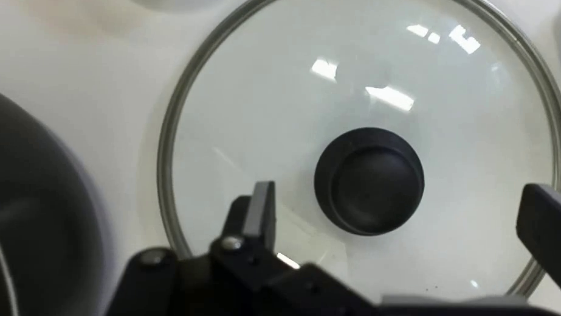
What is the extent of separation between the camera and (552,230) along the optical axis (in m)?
0.134

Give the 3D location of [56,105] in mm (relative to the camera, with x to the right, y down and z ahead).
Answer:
(-141, -34, 291)

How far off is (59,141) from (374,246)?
0.212 m

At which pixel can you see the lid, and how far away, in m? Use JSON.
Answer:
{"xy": [371, 165], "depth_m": 0.236}

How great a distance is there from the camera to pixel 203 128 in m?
0.286

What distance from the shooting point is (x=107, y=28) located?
284 mm

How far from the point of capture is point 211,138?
0.287 meters

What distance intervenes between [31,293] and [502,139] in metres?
0.265

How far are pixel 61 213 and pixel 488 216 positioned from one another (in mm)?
248

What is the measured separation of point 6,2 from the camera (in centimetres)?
28.6

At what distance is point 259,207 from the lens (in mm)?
136

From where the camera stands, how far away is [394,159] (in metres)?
0.234

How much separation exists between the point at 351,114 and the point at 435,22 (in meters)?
0.077

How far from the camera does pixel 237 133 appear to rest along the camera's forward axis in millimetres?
285

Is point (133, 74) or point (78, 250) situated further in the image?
point (133, 74)

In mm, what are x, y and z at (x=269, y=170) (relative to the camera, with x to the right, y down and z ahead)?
(-7, 8, 286)

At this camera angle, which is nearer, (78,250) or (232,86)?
(78,250)

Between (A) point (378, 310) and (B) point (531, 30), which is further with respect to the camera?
(B) point (531, 30)
